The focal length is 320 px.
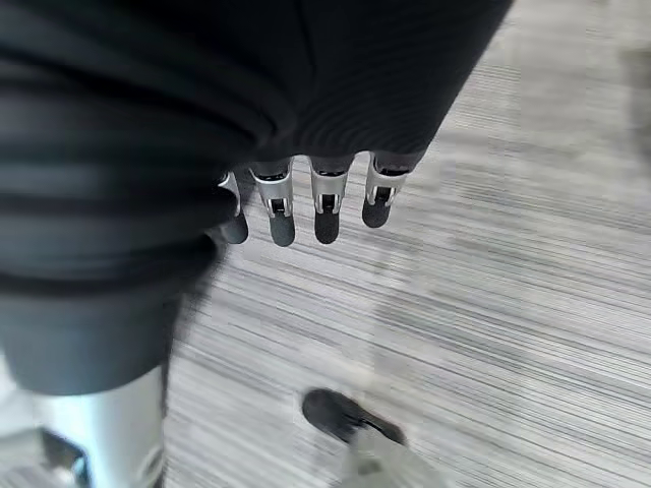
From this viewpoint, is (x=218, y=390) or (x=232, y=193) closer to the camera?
(x=232, y=193)

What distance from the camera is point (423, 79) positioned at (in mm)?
60

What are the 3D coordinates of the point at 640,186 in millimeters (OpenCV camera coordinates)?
(610, -135, 587)

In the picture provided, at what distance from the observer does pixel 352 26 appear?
0.163ft

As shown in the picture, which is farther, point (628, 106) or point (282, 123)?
point (628, 106)

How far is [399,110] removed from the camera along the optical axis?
0.223 ft

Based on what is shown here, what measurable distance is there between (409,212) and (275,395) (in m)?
0.464

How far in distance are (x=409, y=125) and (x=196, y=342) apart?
730 millimetres

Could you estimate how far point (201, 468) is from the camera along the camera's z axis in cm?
65.5

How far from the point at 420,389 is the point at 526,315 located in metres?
0.231

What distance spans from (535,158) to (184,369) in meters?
0.852

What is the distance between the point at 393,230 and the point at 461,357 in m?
0.271

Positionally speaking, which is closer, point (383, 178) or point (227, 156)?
point (227, 156)

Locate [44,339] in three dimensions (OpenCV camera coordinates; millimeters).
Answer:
(-52, 16, 63)

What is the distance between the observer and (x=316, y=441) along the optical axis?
2.004ft

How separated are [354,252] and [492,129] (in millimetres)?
385

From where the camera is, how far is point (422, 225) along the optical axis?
0.654 metres

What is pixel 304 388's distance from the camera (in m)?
0.637

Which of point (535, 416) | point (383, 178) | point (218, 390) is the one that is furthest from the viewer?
point (218, 390)

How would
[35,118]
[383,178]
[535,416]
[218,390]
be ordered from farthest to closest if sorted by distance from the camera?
[218,390] → [535,416] → [383,178] → [35,118]

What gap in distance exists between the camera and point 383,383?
604 mm

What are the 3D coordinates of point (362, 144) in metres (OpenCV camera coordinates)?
(0.014, -0.030, 0.083)

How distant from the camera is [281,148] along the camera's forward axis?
79mm
